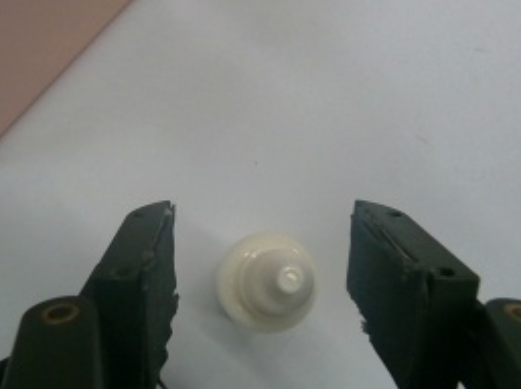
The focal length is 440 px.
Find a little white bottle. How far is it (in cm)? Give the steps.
Pixel: (266, 280)
Opposite edges: (215, 282), (315, 282)
Span in pixels = 315 - 215 = 100 px
Real span ≈ 4.1 cm
Distance from the camera = focal length × real span / span in pixels = 440 × 4.1 / 100 = 18.0 cm
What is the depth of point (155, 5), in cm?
20.3
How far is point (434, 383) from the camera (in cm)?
7.4
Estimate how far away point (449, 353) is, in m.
0.072
